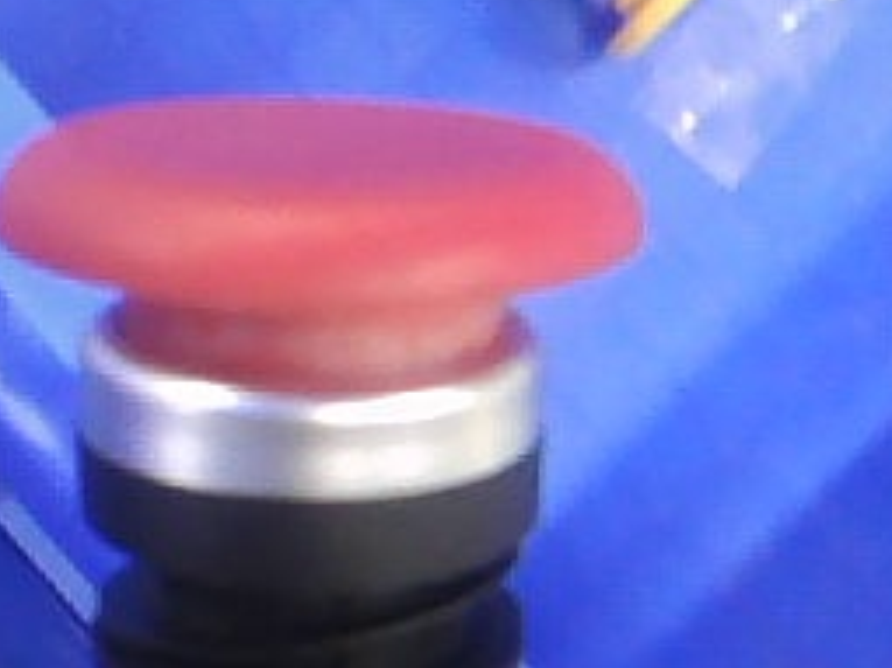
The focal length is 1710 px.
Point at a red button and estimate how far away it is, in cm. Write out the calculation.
Position in the image: (288, 243)
Endpoints: (8, 243), (638, 243)
Apparent span = 638 - 8 = 630 px
Real span ~ 3.7 cm
Depth = focal length * real span / apparent span = 1710 * 3.7 / 630 = 10.0 cm
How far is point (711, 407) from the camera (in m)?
0.367
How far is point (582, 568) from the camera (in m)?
0.354
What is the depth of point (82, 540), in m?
0.197
